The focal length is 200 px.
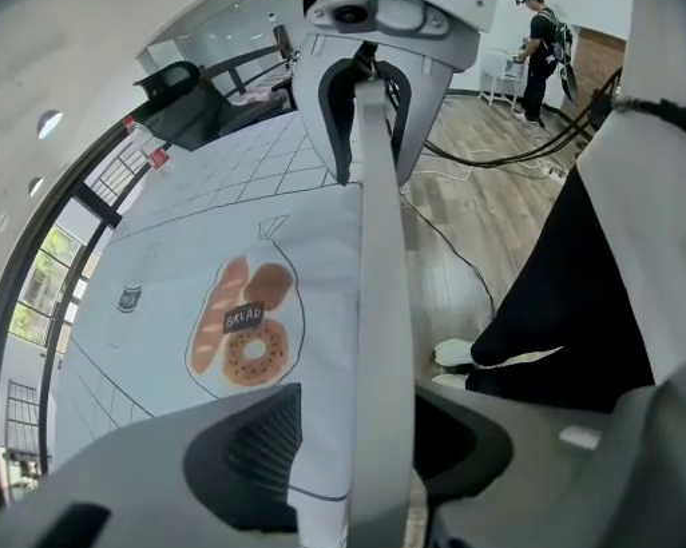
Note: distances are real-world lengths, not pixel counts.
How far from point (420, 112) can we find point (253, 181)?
0.280 meters

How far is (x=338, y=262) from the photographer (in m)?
0.190

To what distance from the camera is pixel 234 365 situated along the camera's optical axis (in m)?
0.157

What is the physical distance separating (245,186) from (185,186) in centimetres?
23.9

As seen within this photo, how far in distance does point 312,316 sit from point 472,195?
4.724 ft

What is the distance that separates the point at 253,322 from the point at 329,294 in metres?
0.077

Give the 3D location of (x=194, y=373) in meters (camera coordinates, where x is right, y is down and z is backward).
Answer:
(-0.147, 0.097, -0.159)

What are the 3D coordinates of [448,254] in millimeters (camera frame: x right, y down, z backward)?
(557, -108, -1003)

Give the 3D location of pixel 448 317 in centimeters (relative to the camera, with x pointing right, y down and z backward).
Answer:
(48.5, 19.5, -85.4)

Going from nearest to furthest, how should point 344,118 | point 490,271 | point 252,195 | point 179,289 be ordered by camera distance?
1. point 344,118
2. point 179,289
3. point 252,195
4. point 490,271

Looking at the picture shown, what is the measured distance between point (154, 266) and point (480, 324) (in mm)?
1112

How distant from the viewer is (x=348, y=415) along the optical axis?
4.97 inches

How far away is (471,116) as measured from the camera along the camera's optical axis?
173.4 centimetres

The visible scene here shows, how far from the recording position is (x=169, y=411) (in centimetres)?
14.2

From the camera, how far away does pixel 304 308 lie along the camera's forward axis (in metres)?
0.173

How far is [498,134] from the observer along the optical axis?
1.498 m

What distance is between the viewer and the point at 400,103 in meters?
0.117

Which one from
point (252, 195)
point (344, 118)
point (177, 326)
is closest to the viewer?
point (344, 118)

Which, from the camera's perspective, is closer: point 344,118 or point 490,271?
point 344,118

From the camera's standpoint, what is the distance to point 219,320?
0.184 meters

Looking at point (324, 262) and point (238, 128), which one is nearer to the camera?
point (324, 262)

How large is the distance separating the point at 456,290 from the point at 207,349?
1.002m

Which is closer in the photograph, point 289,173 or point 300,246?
point 300,246
